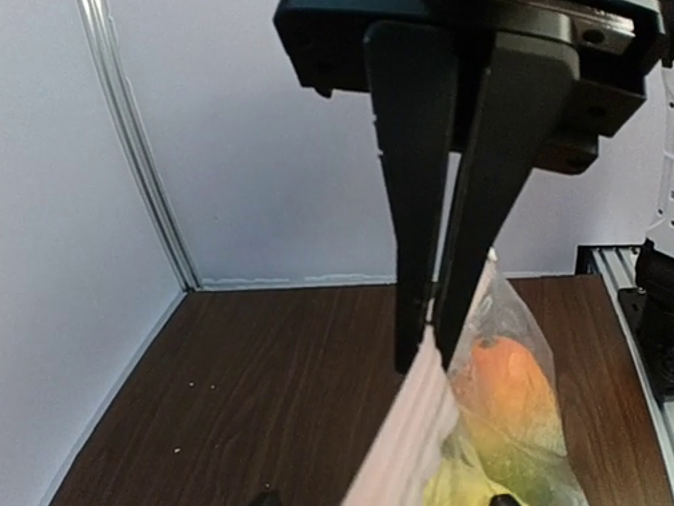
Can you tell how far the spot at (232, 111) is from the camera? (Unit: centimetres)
66.4 cm

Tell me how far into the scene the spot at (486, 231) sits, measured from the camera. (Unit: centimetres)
9.3 cm

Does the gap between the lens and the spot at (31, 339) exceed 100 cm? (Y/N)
N

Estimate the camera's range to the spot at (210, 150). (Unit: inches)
27.9 in

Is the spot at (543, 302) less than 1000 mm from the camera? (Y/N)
Y

